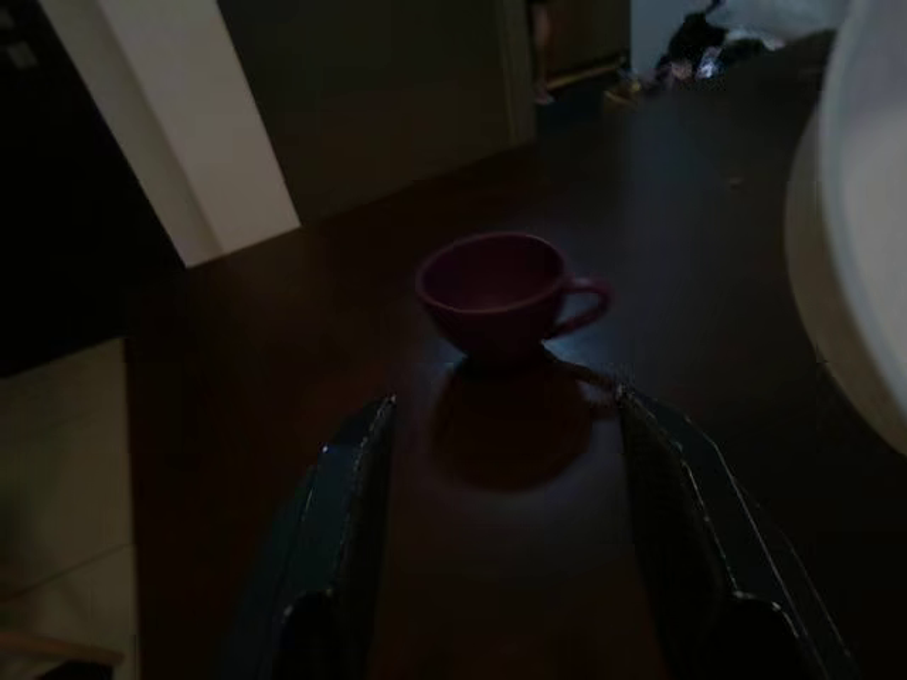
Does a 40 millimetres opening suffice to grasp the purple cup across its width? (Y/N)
N.
